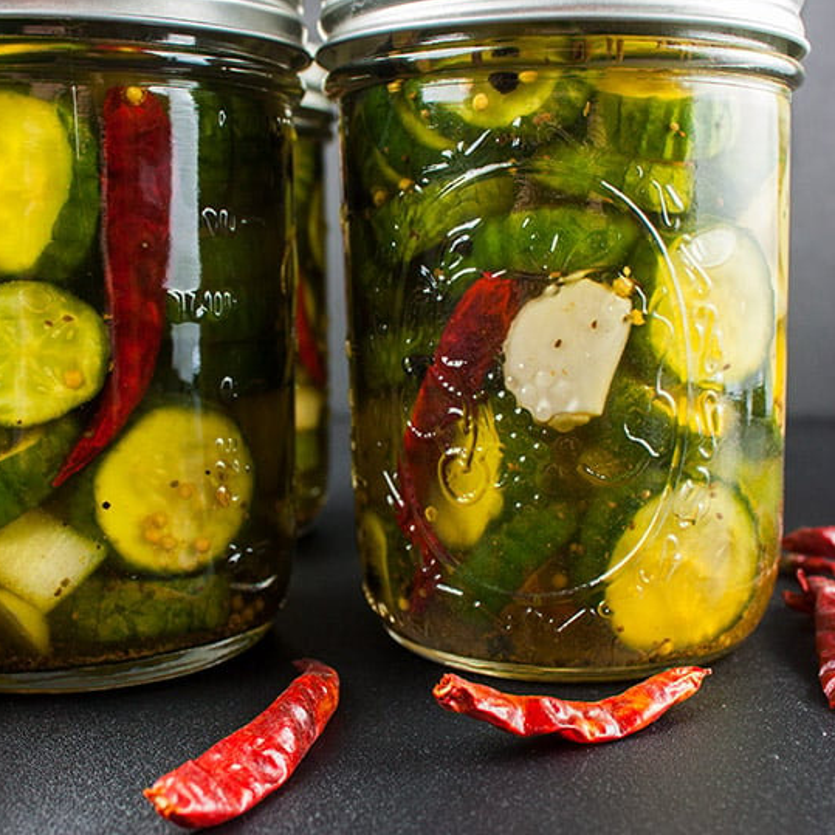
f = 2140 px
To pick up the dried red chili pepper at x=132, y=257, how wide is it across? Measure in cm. approximately 1.1 cm
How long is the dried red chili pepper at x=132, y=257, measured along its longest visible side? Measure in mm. approximately 66 mm
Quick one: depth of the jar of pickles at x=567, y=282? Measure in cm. approximately 35.9 cm
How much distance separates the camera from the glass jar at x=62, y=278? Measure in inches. approximately 14.2 in
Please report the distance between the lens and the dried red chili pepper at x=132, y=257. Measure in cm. approximately 36.7 cm
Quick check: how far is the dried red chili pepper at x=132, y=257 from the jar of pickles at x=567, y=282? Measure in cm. approximately 7.4 cm
